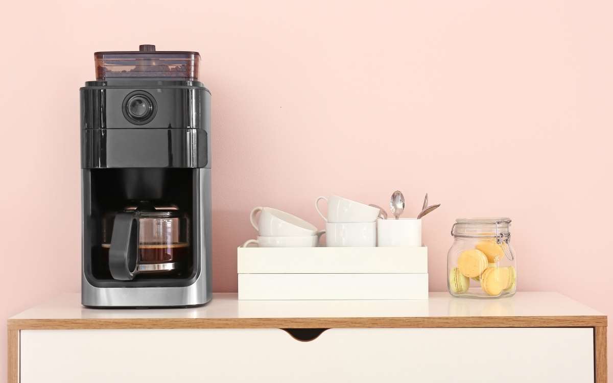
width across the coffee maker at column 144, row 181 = 20 centimeters.
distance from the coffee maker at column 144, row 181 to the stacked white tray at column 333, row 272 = 34 centimeters.
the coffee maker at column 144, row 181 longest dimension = 41 centimeters.
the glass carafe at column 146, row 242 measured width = 14 centimeters.
